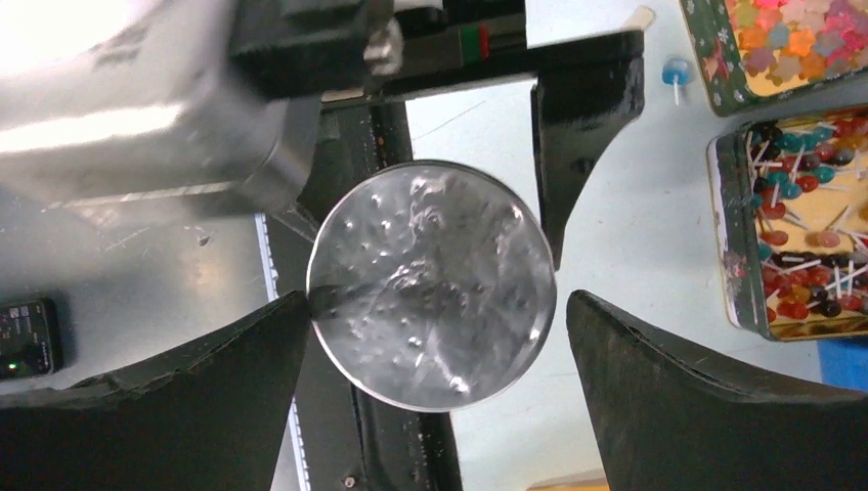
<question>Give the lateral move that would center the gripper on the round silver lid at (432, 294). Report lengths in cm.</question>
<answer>Left: 0.1 centimetres</answer>
